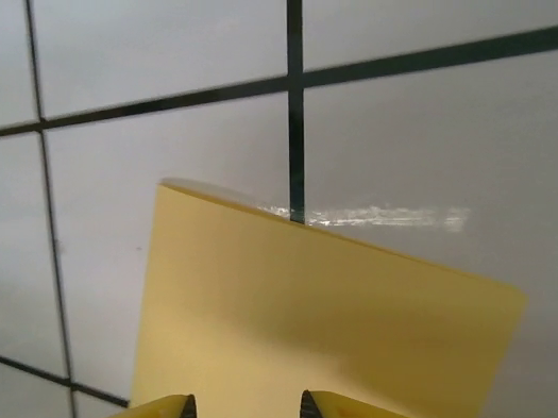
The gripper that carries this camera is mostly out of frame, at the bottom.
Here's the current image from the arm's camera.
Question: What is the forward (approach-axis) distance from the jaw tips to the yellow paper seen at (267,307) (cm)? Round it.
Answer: Estimated 3 cm.

